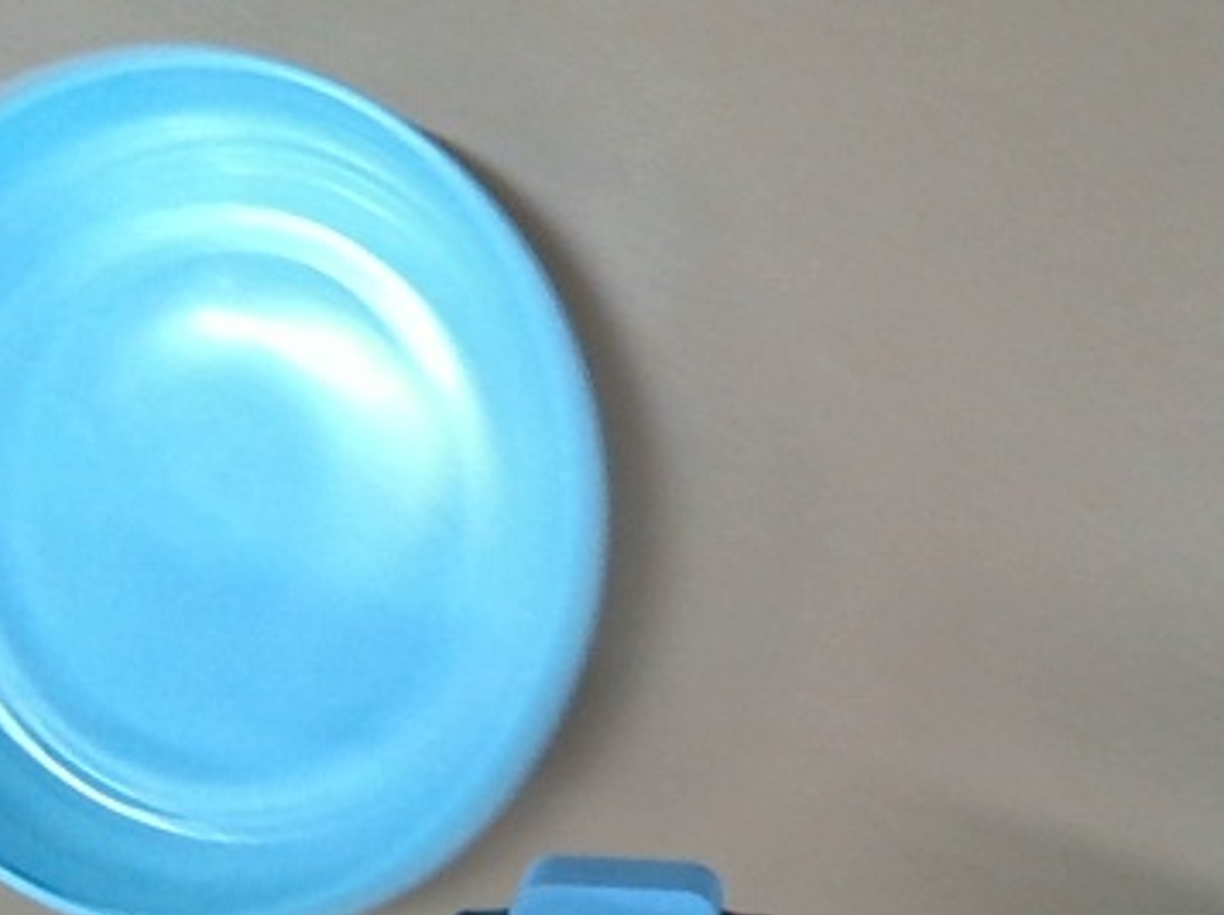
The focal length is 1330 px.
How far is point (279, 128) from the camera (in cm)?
29.7
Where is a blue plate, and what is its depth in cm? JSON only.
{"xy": [197, 481], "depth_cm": 31.5}
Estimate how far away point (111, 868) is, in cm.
31.2
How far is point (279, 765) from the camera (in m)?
0.314
